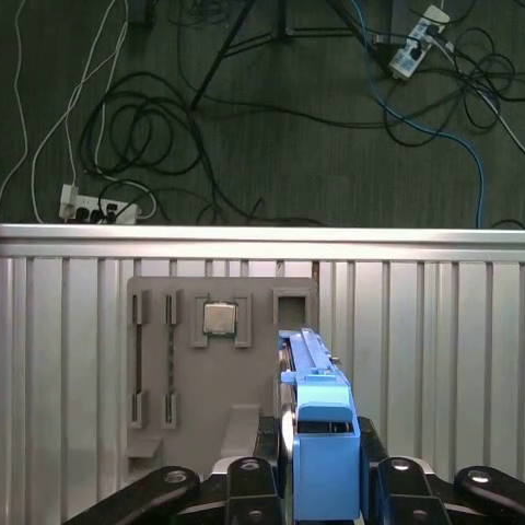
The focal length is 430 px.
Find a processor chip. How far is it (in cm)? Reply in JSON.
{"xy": [219, 318], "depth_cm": 46.6}
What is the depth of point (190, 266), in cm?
48.5
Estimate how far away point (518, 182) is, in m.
1.35
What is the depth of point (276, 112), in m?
1.33
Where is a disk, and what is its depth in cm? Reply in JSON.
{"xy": [318, 421], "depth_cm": 13.8}
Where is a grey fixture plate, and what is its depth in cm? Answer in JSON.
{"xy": [176, 362], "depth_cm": 47.5}
